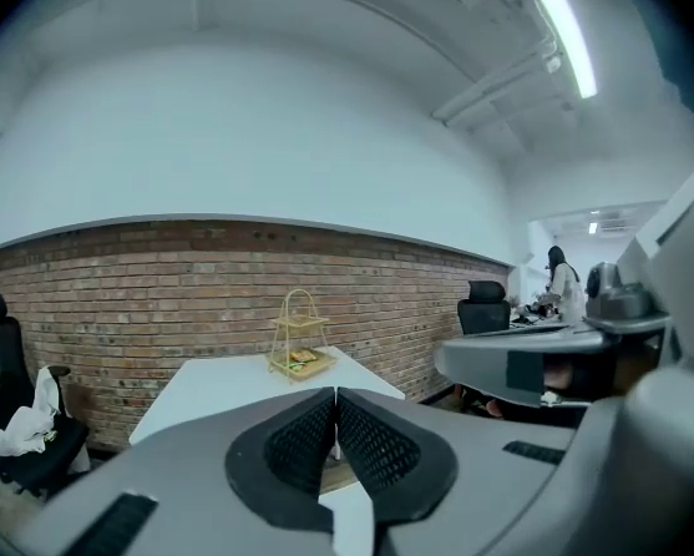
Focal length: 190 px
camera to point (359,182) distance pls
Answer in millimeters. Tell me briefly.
Point (359,182) sits 1058 millimeters from the camera.

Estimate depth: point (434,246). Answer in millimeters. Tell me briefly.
In camera coordinates, point (434,246) has a depth of 1394 millimeters.

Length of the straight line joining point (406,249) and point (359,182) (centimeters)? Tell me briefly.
The distance of point (406,249) from point (359,182) is about 59.6 centimeters.

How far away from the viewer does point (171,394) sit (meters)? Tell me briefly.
The depth of point (171,394) is 0.412 meters.

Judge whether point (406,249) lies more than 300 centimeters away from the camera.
Nope.

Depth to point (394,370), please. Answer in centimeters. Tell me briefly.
The range from the camera to point (394,370) is 128.5 centimeters.

